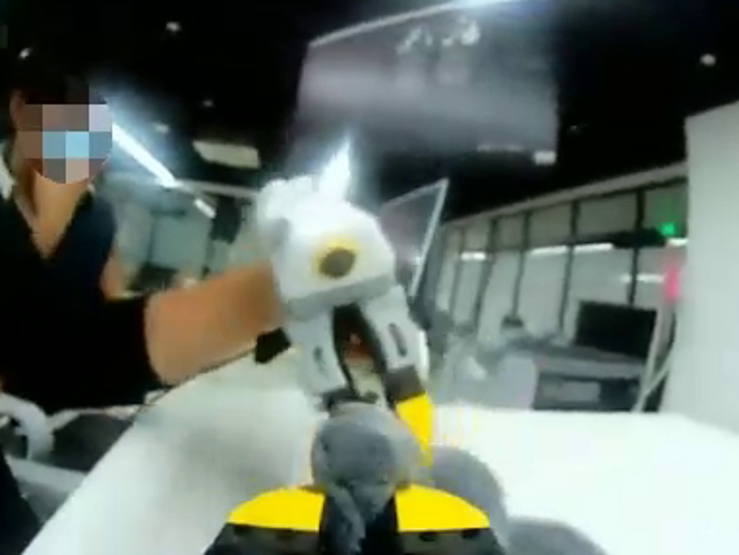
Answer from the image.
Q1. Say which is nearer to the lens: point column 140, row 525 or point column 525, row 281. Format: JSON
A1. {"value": "point column 140, row 525"}

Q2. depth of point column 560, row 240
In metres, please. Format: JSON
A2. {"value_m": 4.55}

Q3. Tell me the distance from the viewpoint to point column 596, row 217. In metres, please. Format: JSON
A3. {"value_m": 4.02}

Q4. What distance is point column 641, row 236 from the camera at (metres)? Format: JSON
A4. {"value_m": 3.39}

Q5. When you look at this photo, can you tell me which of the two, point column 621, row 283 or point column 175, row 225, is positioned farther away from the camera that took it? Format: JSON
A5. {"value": "point column 175, row 225"}

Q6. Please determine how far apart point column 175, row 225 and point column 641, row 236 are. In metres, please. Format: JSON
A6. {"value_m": 5.88}

